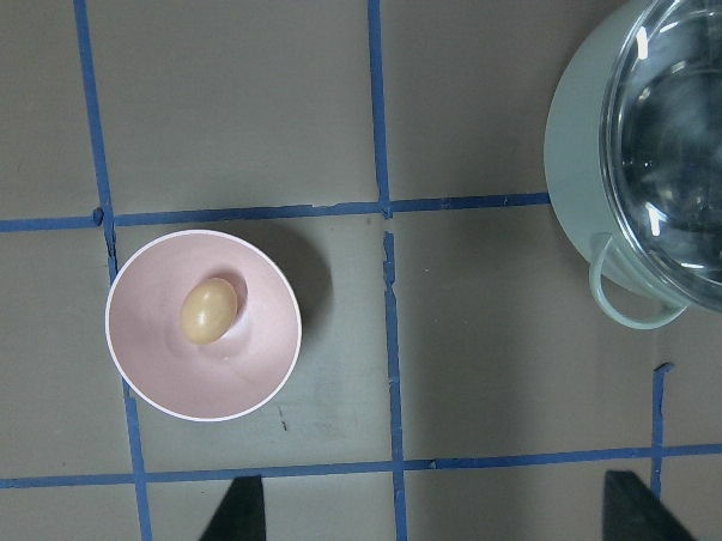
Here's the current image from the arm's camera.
Operator: For the shortest reach from an image edge to the egg @ (208, 310), should the arm enter from the right or left edge?
Robot: left
Operator: Scanning the photo from top to bottom, do you reach the lid before the egg @ (208, 310)?
Robot: yes
Operator: Should an alarm that triggers when the lid is right of the gripper in the camera view stay silent?
Robot: no
Operator: Hauling the lid over to the egg @ (208, 310), which side of the lid is the trailing side, right or left?
Robot: right
Operator: If you rotated this photo by 180 degrees, would the egg @ (208, 310) be the lower of the two, compared with the lid?
Robot: no
